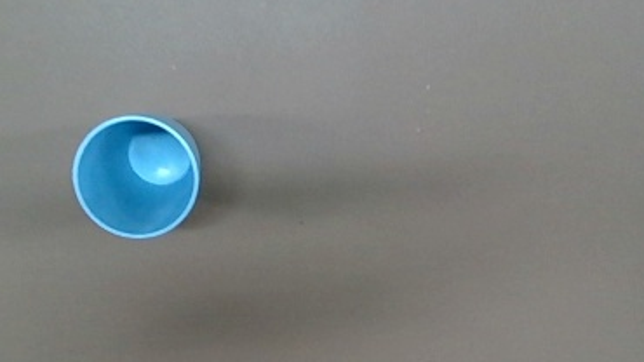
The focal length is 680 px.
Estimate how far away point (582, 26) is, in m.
0.521
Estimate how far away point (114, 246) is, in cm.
55.0
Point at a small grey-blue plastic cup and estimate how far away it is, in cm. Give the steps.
Position in the image: (138, 166)
Edges: (135, 115), (135, 237)
Size in pixels = 237 - 115 = 122 px
Actual size ≈ 9.0 cm
Depth = focal length · actual size / size in pixels = 680 · 9.0 / 122 = 50.2 cm
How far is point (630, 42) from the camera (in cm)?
52.7
